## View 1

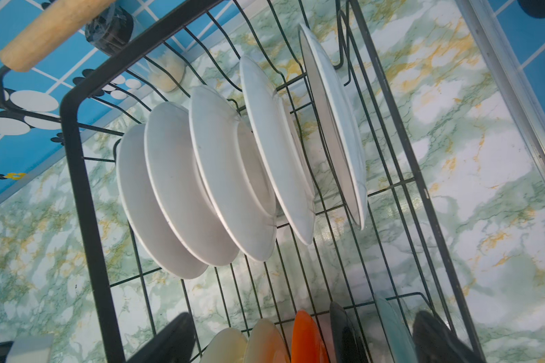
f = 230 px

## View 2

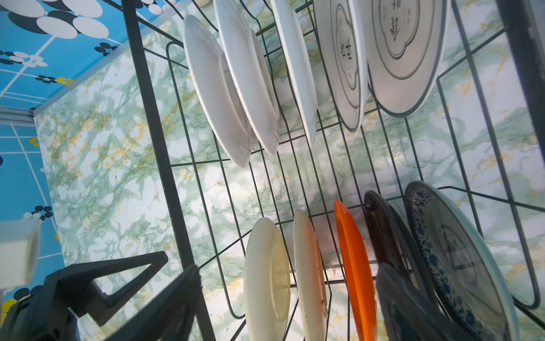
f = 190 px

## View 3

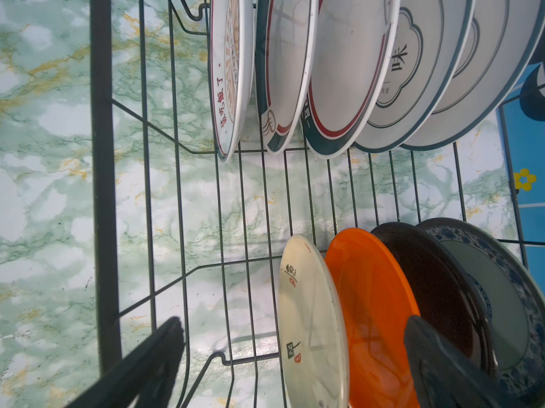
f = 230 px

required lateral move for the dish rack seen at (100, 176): left
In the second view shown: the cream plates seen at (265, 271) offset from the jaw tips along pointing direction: 3 in
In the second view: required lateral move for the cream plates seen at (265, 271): left
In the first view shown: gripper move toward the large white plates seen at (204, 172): left 3 in, up 1 in, forward 3 in
